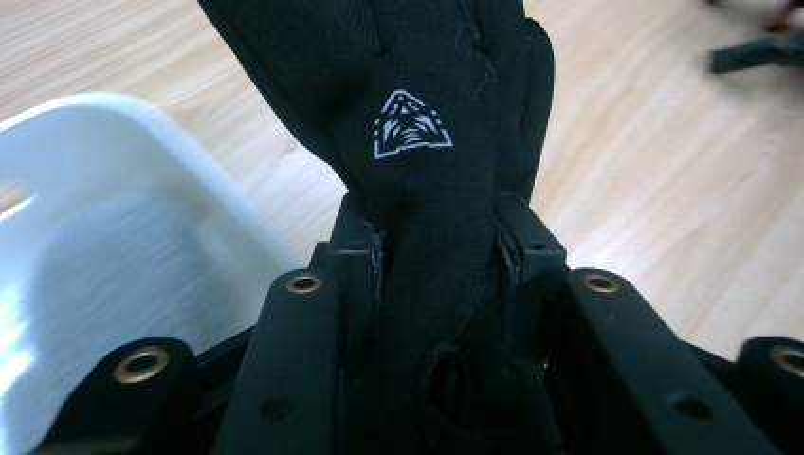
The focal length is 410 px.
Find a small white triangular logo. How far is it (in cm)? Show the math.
Position in the image: (412, 127)
Opposite edges: (375, 126), (438, 115)
Span in the image = sqrt((438 - 375)^2 + (126 - 115)^2) = 64 px
Actual span ≈ 1.5 cm
Depth = focal length * actual span / span in the image = 410 * 1.5 / 64 = 9.6 cm
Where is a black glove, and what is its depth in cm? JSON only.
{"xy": [427, 190], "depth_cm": 9.1}
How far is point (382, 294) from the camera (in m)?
0.086
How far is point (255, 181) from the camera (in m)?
0.264
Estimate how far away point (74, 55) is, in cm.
27.5
